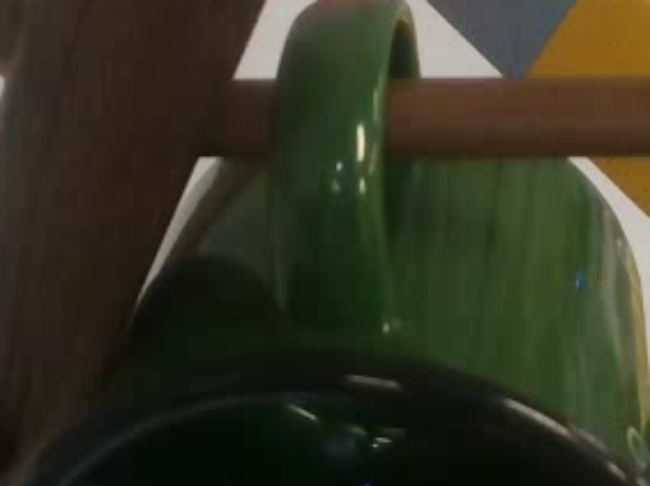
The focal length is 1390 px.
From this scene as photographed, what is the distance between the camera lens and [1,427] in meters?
0.21

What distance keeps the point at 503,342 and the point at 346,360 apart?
0.79 inches

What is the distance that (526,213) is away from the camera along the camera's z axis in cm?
18.1

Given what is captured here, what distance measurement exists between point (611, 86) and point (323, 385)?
0.170 ft

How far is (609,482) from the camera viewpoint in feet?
0.48

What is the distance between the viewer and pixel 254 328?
157mm

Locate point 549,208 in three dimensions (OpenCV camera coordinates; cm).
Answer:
(3.0, -0.5, 18.6)

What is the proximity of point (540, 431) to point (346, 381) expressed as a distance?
2.1 cm

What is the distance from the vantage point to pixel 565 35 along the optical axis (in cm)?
87.3

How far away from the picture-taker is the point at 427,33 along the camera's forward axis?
599mm

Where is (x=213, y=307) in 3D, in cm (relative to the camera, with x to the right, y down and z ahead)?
(-1.3, 0.8, 16.6)

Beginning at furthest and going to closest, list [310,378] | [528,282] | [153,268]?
1. [153,268]
2. [528,282]
3. [310,378]

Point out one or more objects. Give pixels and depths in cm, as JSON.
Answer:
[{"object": "green mug", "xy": [439, 312], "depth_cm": 15.7}]

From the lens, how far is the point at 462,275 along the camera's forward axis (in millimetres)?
164

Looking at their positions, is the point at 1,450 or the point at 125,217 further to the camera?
the point at 1,450

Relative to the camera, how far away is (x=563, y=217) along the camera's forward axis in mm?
186

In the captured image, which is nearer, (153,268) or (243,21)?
(243,21)
